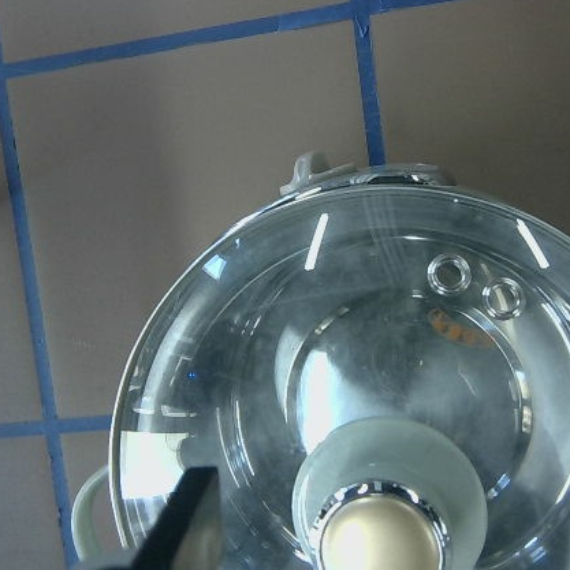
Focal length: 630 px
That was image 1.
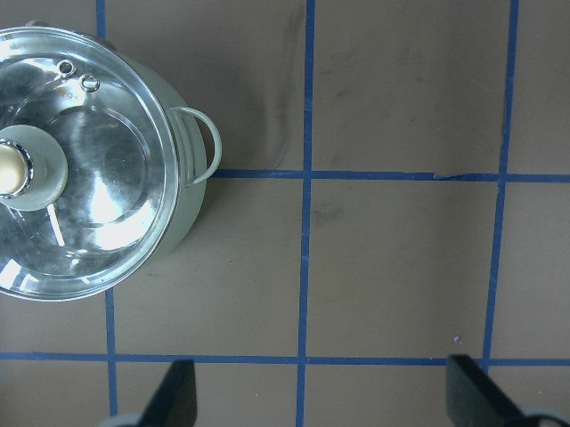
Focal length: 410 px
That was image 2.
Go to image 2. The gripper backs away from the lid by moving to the right.
